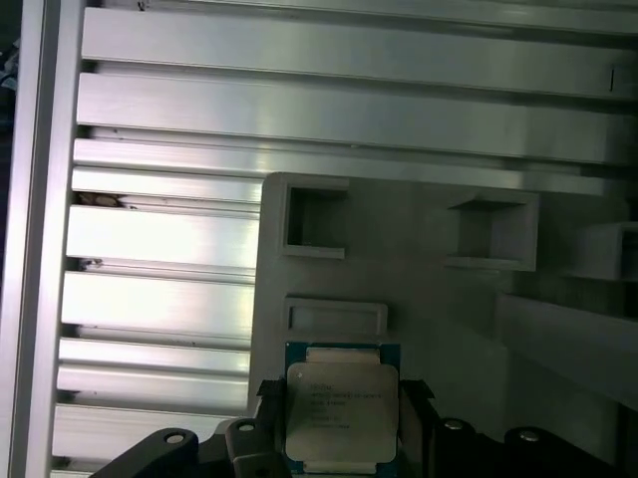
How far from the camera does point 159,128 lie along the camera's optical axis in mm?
234

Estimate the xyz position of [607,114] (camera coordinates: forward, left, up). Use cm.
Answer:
(23.7, -17.6, 7.9)

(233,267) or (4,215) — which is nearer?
(233,267)

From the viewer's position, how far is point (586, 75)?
9.28 inches

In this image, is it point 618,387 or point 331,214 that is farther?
point 331,214

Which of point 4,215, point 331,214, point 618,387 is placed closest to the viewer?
point 618,387

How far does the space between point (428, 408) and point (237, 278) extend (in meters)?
0.143

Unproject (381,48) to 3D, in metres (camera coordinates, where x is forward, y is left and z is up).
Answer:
(0.235, -0.037, 0.117)

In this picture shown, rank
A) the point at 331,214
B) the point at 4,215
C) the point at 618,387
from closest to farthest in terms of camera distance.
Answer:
1. the point at 618,387
2. the point at 331,214
3. the point at 4,215

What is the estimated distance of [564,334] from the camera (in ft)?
0.558

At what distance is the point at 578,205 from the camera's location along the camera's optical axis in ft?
0.754

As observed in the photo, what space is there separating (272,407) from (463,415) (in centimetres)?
15.0

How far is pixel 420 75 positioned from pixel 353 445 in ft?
0.668

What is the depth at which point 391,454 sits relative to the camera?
0.477ft

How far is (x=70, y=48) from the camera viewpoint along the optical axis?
9.20 inches

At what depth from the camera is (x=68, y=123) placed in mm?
233

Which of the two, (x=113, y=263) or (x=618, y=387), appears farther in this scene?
(x=113, y=263)

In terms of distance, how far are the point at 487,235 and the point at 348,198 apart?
0.276 feet

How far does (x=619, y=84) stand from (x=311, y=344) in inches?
9.62

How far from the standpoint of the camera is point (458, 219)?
229 millimetres

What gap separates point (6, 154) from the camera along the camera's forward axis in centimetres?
25.1

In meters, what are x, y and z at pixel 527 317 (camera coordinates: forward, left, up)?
(0.200, -0.107, -0.038)

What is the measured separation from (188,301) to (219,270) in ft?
0.085
